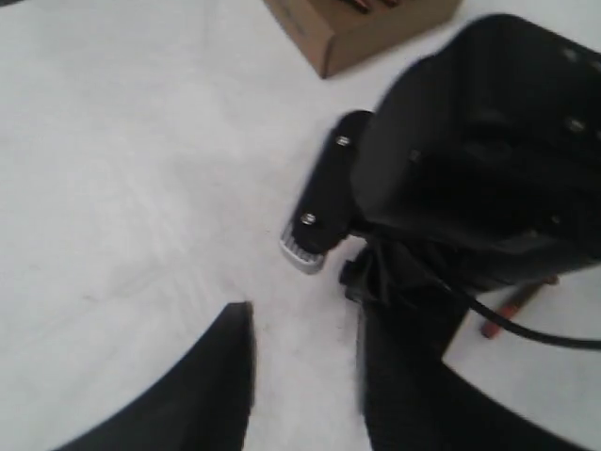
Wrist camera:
The actual distance between the box at (x=348, y=38) and the thin reddish-brown rod at (x=512, y=304) is close to twenty-five centimetres.
The box at (x=348, y=38) sits thirty-eight centimetres from the camera.
The estimated distance from the spot at (x=401, y=293) to the spot at (x=379, y=39) is twenty-six centimetres.
distance from the spot at (x=473, y=389) to the spot at (x=32, y=109) is roughly thirty-eight centimetres
